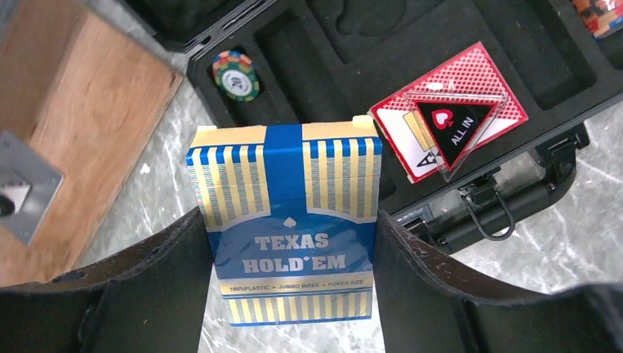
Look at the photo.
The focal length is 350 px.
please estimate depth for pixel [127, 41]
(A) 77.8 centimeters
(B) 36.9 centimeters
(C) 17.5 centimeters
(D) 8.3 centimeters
(B) 36.9 centimeters
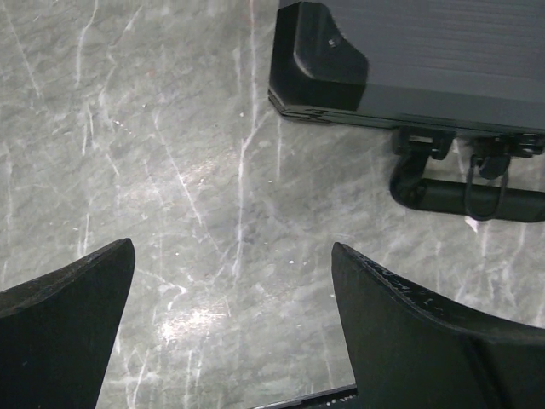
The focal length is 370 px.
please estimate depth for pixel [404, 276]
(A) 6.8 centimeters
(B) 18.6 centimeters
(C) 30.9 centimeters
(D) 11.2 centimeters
(C) 30.9 centimeters
